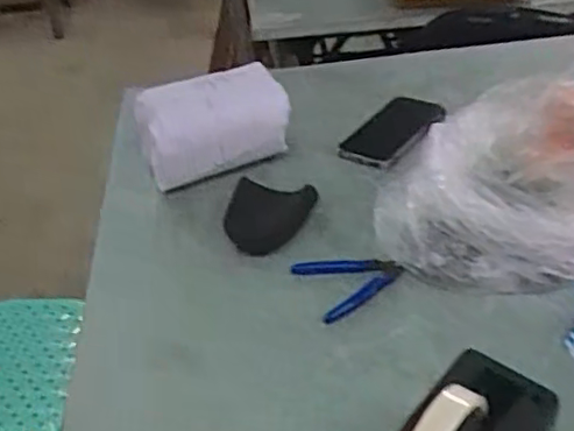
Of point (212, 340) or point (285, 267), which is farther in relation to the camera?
point (285, 267)

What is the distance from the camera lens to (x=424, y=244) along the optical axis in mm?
736

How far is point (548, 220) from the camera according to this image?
670 mm

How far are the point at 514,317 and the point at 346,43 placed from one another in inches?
49.47

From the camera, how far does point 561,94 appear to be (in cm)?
82.5

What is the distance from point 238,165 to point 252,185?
0.185 feet

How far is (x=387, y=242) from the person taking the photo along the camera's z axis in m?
0.783

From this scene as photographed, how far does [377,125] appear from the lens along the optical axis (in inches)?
39.13

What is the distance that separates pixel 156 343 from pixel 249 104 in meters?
0.358

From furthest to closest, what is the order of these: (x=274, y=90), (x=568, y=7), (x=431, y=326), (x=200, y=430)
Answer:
(x=568, y=7) → (x=274, y=90) → (x=431, y=326) → (x=200, y=430)

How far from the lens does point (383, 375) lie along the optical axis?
65.0 cm

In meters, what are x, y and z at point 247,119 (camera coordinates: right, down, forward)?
(-0.052, -0.126, 0.925)

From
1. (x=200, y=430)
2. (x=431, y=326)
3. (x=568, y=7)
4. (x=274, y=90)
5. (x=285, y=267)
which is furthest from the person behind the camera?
(x=568, y=7)

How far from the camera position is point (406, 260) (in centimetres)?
76.5

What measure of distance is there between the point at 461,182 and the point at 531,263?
0.337 ft

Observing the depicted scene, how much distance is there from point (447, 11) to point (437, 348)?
1.257m

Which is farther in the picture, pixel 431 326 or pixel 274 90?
pixel 274 90

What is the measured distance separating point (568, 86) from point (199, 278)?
0.477 metres

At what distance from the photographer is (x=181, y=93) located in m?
0.952

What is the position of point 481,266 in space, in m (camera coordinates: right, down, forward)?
(0.193, 0.050, 0.708)

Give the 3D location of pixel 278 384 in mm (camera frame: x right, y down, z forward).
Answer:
(-8, 156, 650)

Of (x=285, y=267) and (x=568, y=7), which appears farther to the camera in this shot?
(x=568, y=7)

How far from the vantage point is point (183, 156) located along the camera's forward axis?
89.3cm
